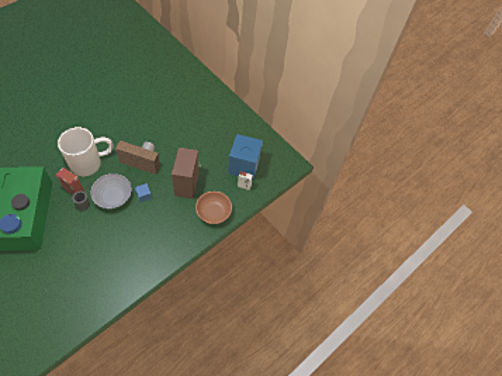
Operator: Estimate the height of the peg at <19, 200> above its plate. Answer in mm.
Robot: 12 mm
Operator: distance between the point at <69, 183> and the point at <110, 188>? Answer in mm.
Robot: 101 mm
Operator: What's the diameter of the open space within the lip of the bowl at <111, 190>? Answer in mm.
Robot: 89 mm
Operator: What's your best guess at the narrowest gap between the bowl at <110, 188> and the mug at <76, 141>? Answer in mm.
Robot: 37 mm
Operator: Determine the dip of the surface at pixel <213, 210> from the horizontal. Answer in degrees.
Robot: 1°
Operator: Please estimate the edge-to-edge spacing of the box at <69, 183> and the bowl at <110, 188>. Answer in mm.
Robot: 24 mm
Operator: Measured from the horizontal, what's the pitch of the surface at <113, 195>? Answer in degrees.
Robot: 0°
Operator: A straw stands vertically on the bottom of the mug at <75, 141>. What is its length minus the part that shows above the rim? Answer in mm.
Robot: 88 mm
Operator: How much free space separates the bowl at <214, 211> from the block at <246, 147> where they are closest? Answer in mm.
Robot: 70 mm
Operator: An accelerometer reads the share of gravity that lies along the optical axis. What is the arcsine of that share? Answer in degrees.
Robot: 60°
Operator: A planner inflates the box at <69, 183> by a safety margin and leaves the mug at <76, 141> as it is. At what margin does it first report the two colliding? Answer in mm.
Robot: 22 mm
